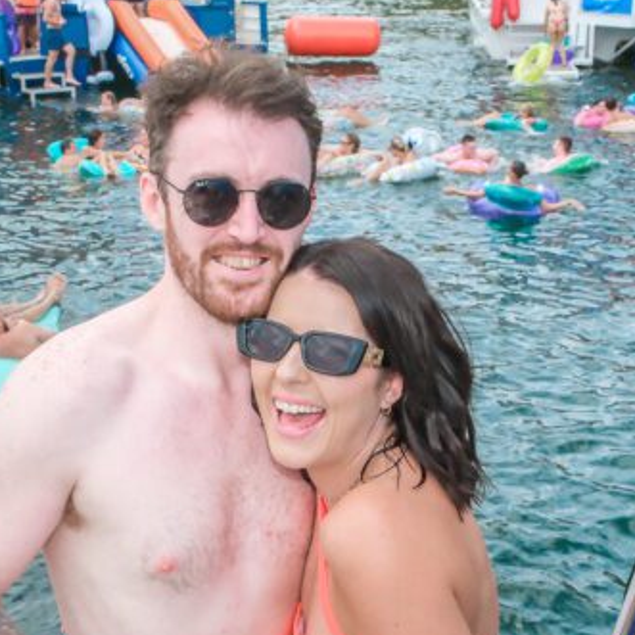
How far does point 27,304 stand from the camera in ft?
40.1

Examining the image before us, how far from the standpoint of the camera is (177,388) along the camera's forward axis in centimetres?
226

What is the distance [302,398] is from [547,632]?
529 cm

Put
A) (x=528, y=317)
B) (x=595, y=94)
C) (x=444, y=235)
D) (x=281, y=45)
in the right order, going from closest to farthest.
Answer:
(x=528, y=317)
(x=444, y=235)
(x=595, y=94)
(x=281, y=45)

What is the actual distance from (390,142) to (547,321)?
25.6 feet

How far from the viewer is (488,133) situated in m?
20.2

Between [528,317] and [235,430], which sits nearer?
[235,430]

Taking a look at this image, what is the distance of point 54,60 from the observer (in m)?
23.8

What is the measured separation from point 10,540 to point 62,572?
17 centimetres

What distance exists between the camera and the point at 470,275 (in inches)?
537

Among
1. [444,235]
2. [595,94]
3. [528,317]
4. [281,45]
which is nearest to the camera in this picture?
[528,317]

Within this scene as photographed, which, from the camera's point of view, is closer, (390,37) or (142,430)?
(142,430)

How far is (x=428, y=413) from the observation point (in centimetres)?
214

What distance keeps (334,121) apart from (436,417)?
18899 mm

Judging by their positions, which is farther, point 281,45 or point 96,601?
point 281,45

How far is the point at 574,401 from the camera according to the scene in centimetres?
1024

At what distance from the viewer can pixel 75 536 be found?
220cm

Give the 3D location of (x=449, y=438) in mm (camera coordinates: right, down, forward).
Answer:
(228, 209, 2127)

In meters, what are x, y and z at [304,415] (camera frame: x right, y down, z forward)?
(-0.02, 0.17, 2.12)

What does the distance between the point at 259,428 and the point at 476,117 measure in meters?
19.4

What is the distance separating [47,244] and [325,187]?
4.35 metres

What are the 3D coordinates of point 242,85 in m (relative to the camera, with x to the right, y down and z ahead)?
(-0.13, -0.41, 2.21)

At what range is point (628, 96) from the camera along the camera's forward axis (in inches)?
924
